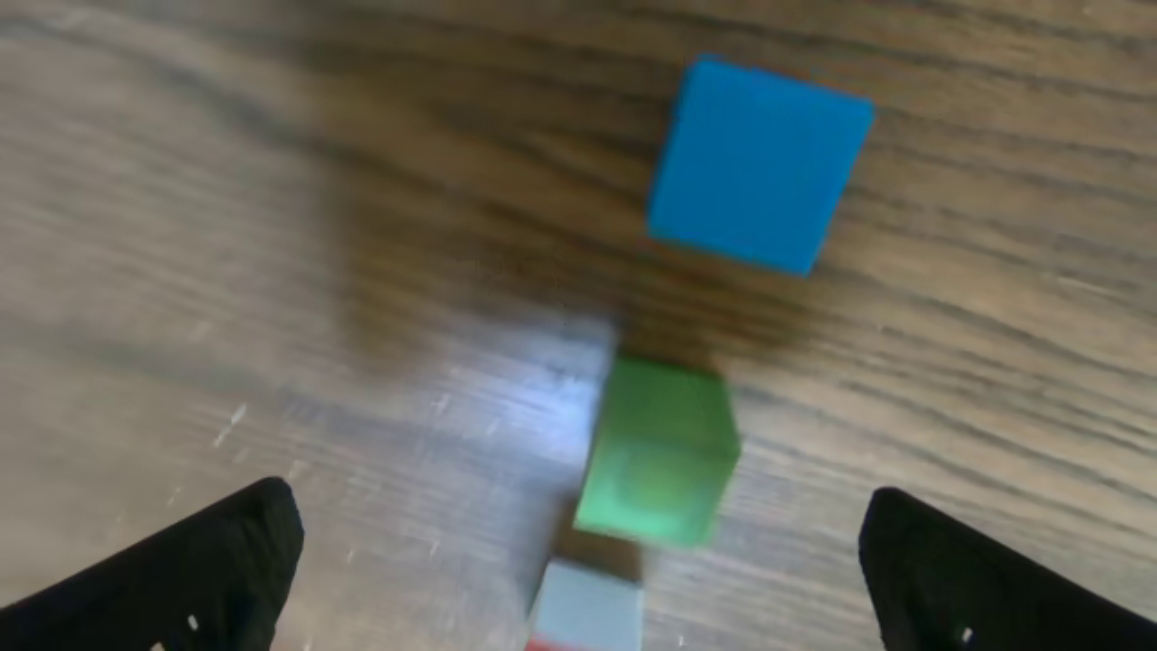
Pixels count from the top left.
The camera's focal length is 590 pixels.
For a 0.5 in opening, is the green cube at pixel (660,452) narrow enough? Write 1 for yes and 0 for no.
0
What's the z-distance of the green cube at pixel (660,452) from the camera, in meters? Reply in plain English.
In this image, the depth of the green cube at pixel (660,452) is roughly 0.106 m.
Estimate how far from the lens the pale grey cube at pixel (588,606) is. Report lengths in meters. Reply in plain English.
The pale grey cube at pixel (588,606) lies at roughly 0.144 m from the camera.
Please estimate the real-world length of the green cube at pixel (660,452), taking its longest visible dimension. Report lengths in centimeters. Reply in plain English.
The length of the green cube at pixel (660,452) is about 3.7 cm.
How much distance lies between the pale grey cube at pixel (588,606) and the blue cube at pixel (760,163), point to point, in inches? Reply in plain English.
The actual distance between the pale grey cube at pixel (588,606) and the blue cube at pixel (760,163) is close to 4.4 in.
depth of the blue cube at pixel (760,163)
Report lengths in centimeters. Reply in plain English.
The blue cube at pixel (760,163) lies at roughly 8.6 cm from the camera.
